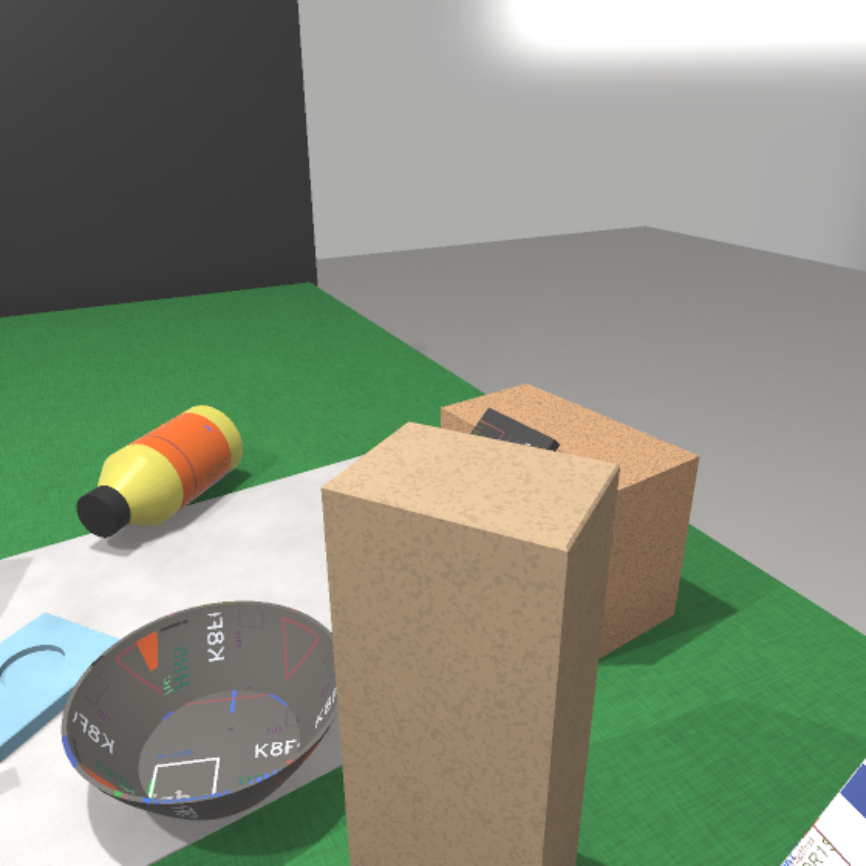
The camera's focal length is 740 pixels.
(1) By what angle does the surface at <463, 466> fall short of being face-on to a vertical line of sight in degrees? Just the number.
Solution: 0
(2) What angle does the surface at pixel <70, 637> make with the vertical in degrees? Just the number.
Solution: 90
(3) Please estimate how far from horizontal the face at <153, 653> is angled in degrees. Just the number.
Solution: 60
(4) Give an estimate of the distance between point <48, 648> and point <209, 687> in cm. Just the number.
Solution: 9.4
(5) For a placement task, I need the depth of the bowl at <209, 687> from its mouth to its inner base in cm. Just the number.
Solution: 3.5
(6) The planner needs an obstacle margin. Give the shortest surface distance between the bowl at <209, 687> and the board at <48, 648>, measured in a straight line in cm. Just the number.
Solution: 3.8
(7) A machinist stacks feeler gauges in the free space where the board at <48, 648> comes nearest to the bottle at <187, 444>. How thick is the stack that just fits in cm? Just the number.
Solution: 6.5
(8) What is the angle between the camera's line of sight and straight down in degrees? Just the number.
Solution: 65
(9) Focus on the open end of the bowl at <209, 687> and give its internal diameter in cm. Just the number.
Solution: 11.0
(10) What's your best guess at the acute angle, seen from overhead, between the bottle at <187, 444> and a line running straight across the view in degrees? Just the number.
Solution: 70
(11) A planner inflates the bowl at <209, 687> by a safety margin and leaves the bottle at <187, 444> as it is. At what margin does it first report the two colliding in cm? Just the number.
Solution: 12.3
